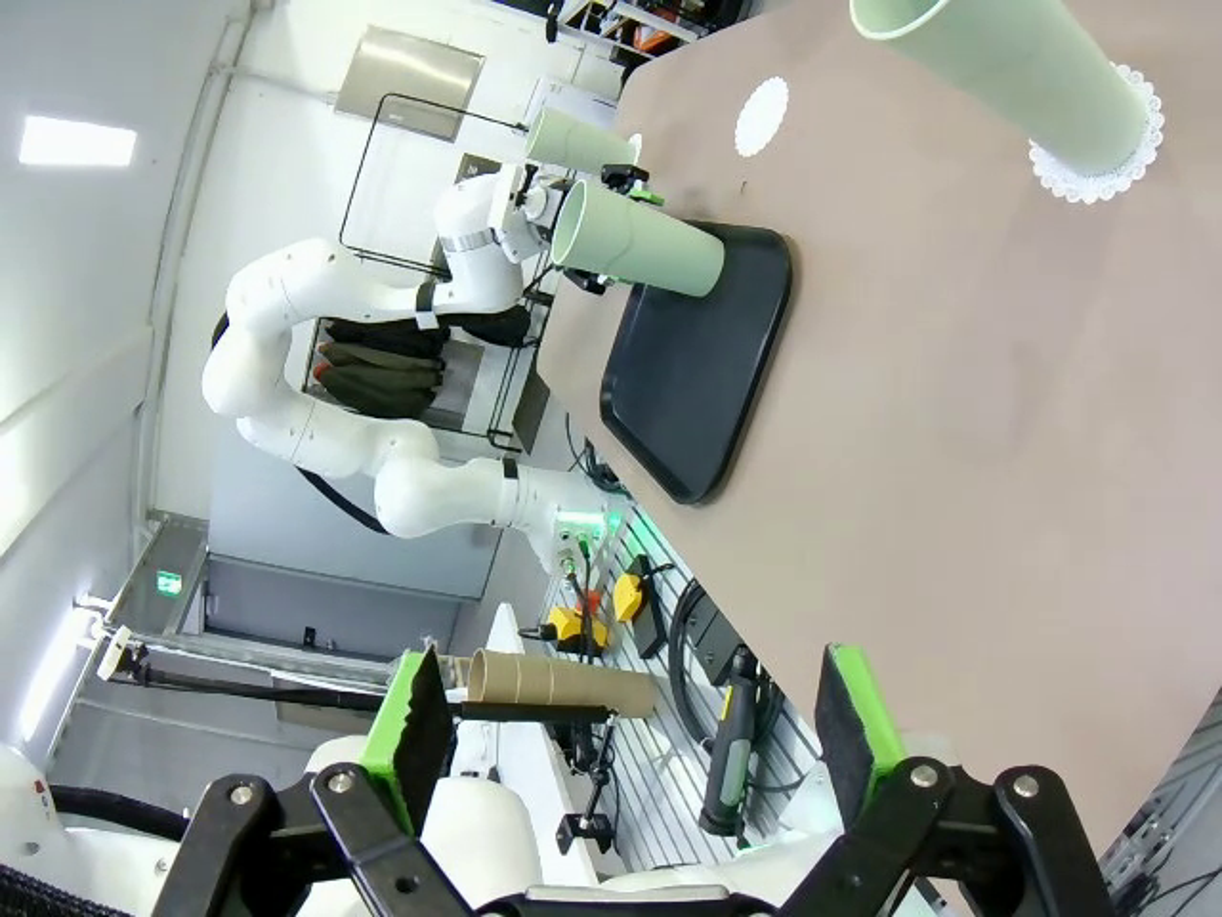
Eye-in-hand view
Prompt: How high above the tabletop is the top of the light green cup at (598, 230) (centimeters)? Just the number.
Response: 16.2

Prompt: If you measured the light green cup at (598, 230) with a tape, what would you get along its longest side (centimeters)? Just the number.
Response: 17.3

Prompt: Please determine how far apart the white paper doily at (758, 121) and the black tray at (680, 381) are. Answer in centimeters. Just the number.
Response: 29.4

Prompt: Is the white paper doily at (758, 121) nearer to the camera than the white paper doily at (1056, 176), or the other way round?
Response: white paper doily at (1056, 176)

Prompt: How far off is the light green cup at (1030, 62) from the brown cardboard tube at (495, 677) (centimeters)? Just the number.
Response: 81.6

